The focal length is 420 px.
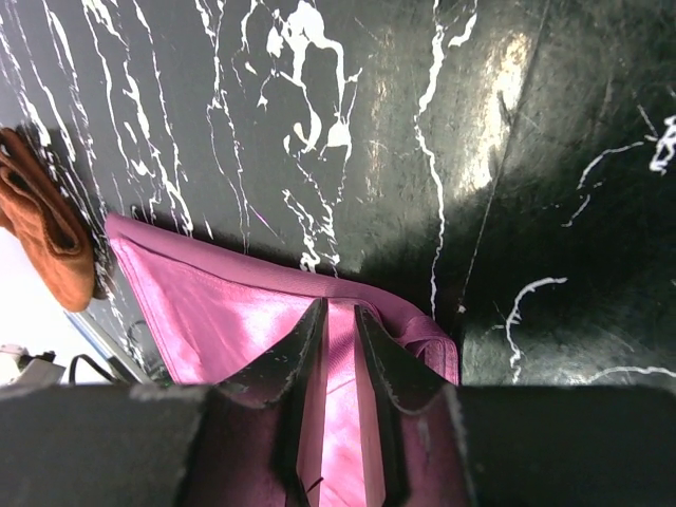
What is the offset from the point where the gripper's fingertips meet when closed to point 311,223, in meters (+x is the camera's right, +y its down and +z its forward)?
(-0.010, -0.032, 0.002)

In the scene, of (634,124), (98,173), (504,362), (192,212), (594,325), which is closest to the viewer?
(634,124)

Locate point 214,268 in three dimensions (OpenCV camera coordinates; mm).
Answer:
(-61, 5, 199)

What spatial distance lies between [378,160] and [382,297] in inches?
1.84

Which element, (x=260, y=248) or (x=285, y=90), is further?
(x=260, y=248)

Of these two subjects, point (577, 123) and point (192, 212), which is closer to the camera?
point (577, 123)

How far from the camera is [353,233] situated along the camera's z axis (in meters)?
0.138

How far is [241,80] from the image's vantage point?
0.141 m

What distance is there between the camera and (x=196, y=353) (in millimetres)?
289

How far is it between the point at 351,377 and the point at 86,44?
0.678 ft

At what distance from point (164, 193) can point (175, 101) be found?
2.48 inches

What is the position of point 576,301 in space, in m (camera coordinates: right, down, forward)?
(0.056, 0.010, 0.098)

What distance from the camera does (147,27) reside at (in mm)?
163

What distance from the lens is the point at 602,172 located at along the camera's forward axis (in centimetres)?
8.2

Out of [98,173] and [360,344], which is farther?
[98,173]

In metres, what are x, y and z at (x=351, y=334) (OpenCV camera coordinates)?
(0.003, 0.029, 0.156)

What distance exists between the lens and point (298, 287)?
0.165 metres

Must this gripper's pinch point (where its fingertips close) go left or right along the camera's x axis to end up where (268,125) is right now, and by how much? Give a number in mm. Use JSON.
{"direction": "left", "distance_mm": 23}

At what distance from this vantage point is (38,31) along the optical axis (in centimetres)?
23.6

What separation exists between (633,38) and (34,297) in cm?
81.9

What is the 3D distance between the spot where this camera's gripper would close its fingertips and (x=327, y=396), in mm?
58

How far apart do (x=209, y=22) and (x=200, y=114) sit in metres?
0.037

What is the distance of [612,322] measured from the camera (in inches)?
3.71

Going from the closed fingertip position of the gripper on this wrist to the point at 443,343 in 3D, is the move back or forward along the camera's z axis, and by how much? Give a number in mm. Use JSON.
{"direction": "back", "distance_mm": 21}

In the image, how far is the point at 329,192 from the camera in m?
0.137

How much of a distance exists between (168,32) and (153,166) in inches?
3.08

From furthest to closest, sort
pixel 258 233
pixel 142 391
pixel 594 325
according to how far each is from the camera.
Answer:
pixel 258 233, pixel 594 325, pixel 142 391
